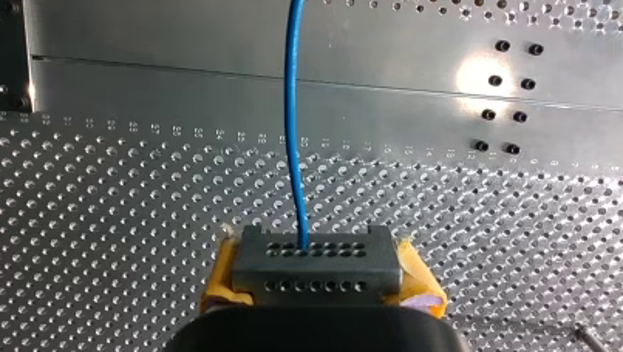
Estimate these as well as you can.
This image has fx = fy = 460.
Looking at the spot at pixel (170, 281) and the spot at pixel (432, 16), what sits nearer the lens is the spot at pixel (432, 16).
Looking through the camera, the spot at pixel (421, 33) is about 41.5 cm away.
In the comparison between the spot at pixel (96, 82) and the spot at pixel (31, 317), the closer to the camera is the spot at pixel (96, 82).
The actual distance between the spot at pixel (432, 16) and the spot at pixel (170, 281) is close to 35.9 cm.
